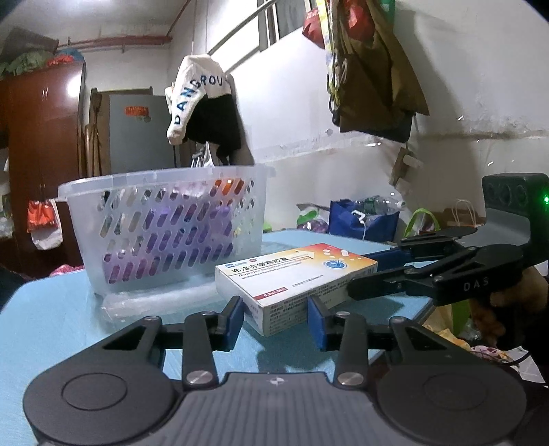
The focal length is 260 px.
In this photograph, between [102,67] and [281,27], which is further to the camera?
[102,67]

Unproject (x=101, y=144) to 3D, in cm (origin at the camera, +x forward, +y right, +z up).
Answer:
(217.7, -190.1, 109.7)

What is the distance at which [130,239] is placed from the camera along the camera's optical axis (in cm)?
24.6

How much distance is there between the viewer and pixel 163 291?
0.823 ft

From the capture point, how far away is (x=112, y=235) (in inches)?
9.18

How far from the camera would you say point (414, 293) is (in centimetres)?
15.9

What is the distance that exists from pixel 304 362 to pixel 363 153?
918 millimetres

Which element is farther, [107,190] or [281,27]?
[281,27]

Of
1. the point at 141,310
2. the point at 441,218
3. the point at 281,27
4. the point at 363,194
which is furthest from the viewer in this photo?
the point at 281,27

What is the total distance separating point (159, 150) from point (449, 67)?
2.765 m

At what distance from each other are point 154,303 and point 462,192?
2.770 ft

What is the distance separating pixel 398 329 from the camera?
87mm

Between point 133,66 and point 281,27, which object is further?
point 133,66

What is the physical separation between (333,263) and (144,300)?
174 mm

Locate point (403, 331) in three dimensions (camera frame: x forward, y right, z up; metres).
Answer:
(0.085, 0.049, -0.033)

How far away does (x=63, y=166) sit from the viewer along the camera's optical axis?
1.663 meters

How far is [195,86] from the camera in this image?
1.208 m

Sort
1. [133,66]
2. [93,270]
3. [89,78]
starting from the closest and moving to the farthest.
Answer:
[93,270] → [89,78] → [133,66]

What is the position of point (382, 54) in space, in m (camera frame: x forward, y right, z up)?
(0.553, 0.320, 0.564)

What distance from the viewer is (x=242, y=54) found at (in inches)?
52.06

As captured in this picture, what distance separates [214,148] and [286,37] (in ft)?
2.724

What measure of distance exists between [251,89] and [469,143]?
4.057 ft

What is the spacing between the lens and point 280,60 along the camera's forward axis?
110.7cm
